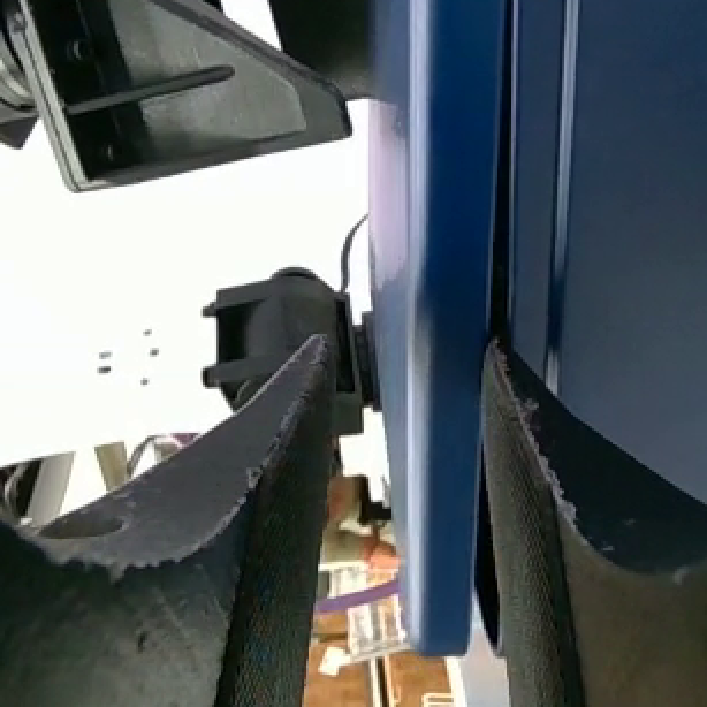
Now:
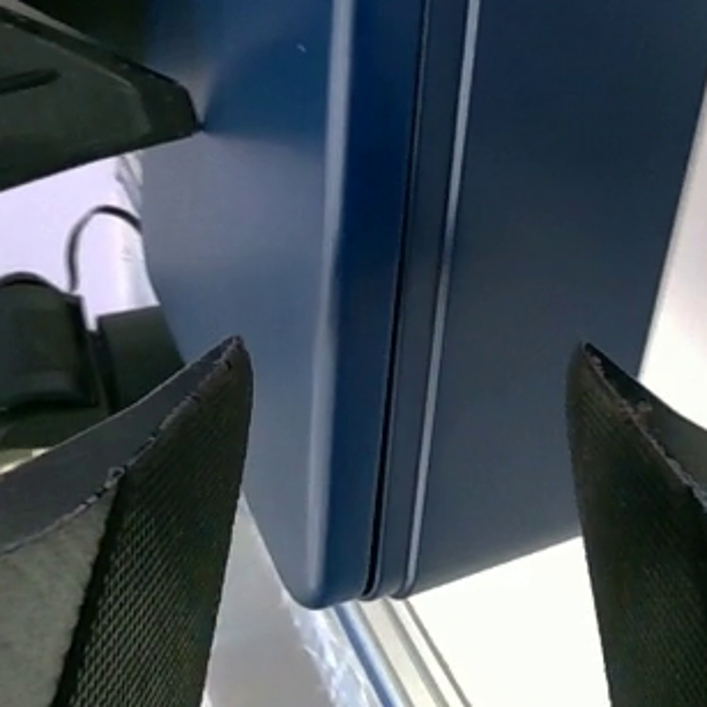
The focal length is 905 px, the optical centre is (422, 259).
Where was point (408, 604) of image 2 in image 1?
hidden
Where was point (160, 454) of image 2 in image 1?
on the gripper
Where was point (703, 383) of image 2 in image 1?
out of view
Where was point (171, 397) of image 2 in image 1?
on the gripper
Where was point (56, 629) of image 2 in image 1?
on the gripper
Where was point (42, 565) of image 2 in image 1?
on the gripper
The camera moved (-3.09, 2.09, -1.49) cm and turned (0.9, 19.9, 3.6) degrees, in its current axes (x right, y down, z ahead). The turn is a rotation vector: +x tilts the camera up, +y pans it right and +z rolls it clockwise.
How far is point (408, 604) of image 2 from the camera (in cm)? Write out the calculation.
Match in image 1: hidden, so can't triangulate
Depth by eye: about 34.3 cm
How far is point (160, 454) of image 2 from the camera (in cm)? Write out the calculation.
Match in image 1: it moves with the camera, so can't triangulate
Depth by eye: about 9.7 cm
